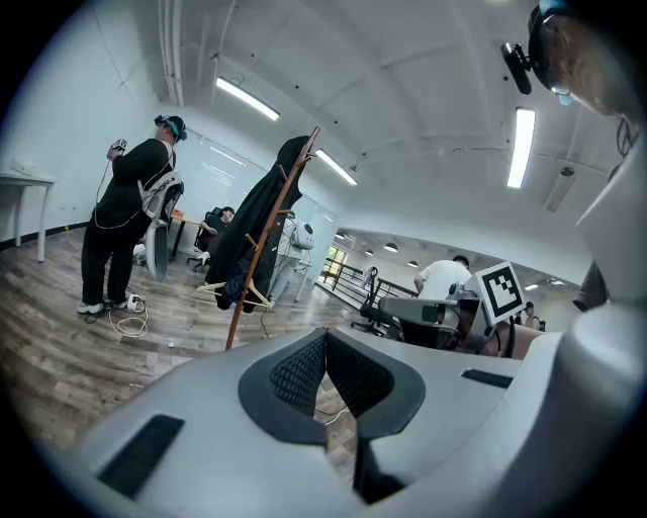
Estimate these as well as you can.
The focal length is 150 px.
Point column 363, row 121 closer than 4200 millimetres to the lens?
Yep
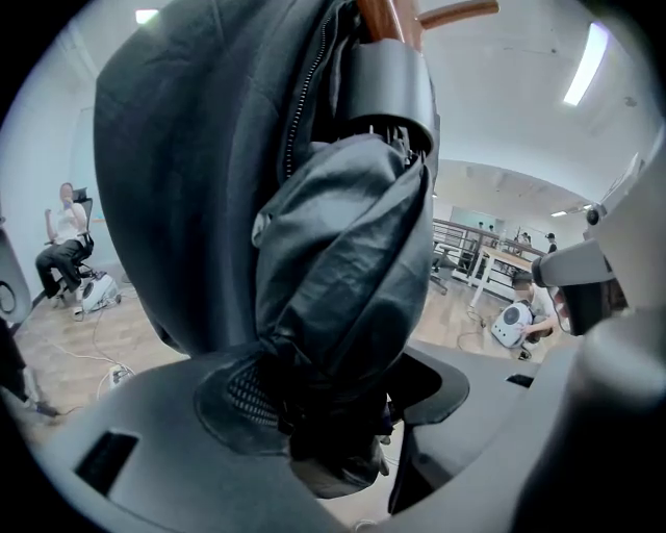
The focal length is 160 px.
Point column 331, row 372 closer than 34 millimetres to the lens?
Nope
